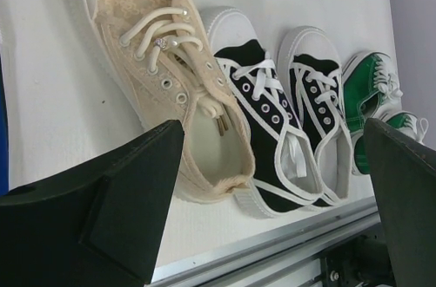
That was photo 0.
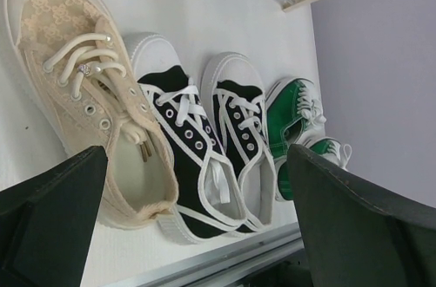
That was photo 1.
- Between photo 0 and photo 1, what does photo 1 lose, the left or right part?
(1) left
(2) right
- 1
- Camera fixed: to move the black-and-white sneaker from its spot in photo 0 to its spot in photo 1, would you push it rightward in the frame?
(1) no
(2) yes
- 1
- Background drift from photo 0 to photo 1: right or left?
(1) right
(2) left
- 2
